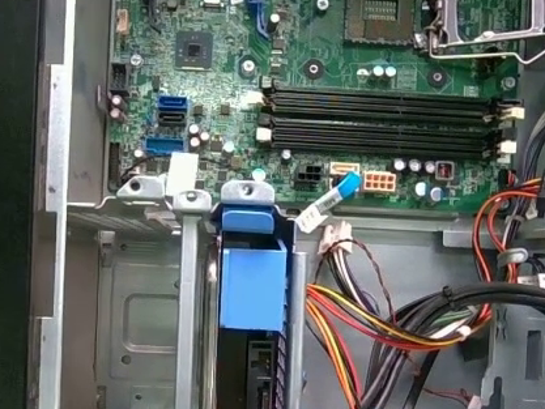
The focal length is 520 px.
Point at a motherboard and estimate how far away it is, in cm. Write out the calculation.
Pixel: (276, 65)
Edge pixels: (112, 69), (517, 81)
Size in the image = √((517 − 112)² + (81 − 69)²) = 405 px
Actual size ≈ 24.5 cm
Depth = focal length × actual size ÷ size in the image = 520 × 24.5 ÷ 405 = 31.5 cm
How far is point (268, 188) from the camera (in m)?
0.168
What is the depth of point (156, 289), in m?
0.326
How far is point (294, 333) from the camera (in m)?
0.180
